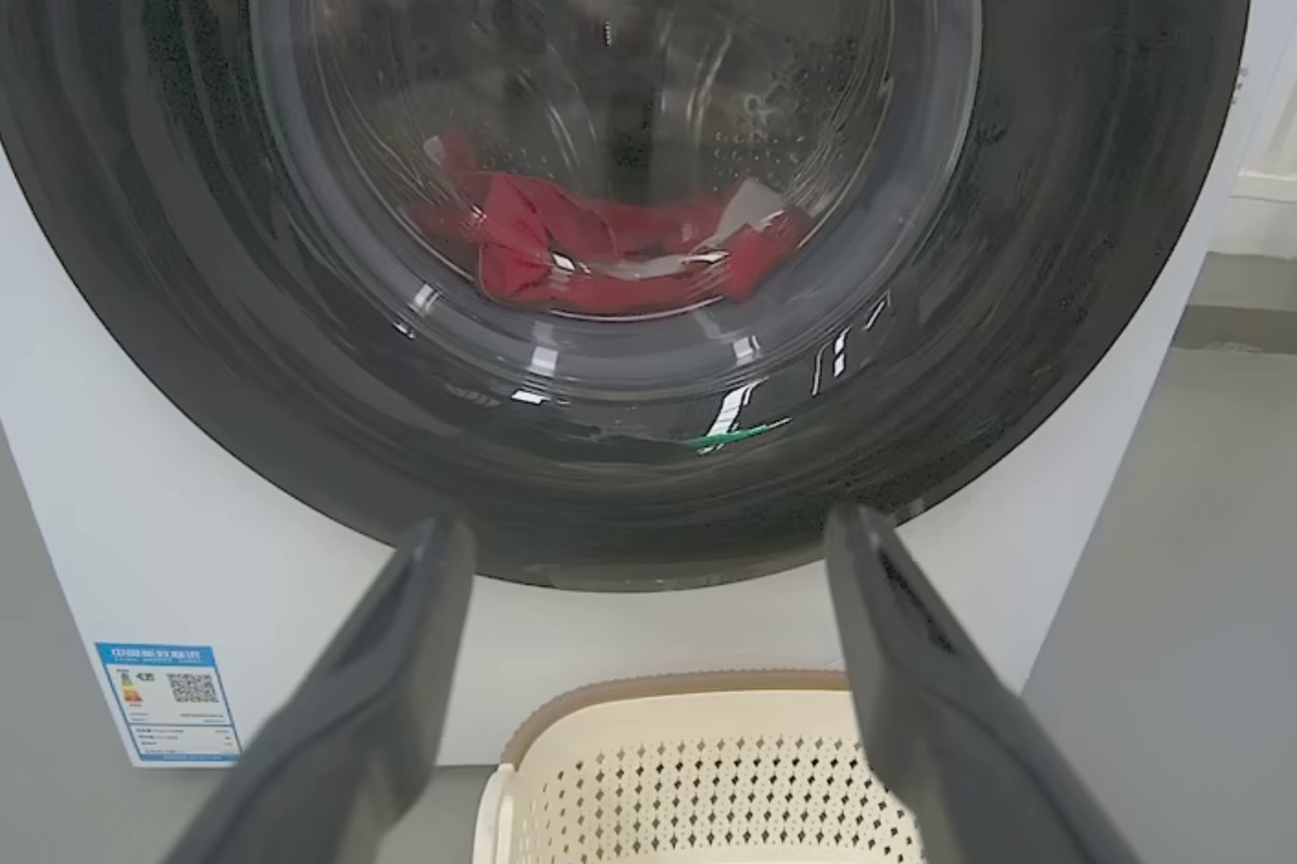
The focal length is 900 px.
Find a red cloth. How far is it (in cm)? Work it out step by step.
Pixel: (518, 219)
Edges: (443, 209), (759, 280)
Span in pixels = sqrt((759 - 443)^2 + (280 - 209)^2) = 324 px
Real span ≈ 15.8 cm
Distance from the camera = focal length * real span / span in pixels = 900 * 15.8 / 324 = 43.9 cm
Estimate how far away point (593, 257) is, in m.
0.450
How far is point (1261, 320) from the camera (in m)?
1.193
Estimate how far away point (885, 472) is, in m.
0.404
